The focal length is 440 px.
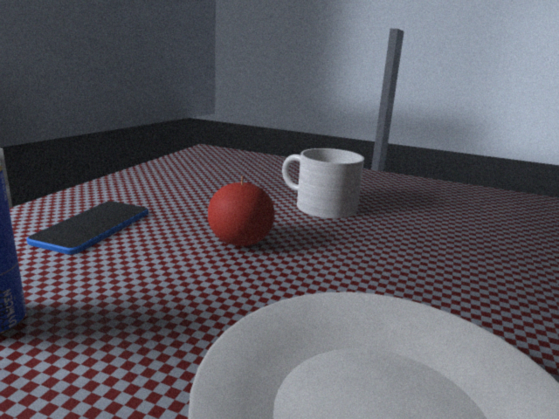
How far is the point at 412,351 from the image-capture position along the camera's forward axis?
35.0 cm

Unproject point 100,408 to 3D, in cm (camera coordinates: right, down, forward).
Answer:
(-11.7, 13.0, 28.7)

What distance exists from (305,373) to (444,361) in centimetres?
10.9

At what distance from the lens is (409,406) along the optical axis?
0.980 feet

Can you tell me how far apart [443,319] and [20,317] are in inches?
13.70

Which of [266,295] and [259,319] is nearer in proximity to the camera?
[259,319]

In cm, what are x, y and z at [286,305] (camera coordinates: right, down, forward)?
(0.6, 8.1, 37.3)

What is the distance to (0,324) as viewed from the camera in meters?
0.343

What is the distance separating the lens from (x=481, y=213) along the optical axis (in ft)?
2.246

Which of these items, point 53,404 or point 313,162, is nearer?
point 53,404

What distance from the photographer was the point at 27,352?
33.3cm

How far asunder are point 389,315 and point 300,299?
0.077 metres

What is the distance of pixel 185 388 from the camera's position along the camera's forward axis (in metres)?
0.307

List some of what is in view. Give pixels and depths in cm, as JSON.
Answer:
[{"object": "phone", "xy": [87, 228], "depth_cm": 53.0}, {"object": "mug", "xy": [327, 182], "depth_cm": 61.0}]

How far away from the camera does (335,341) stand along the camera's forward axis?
0.356 m

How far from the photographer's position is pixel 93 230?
1.718 feet

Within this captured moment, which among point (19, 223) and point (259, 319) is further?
point (19, 223)

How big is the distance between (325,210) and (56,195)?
1.304 ft
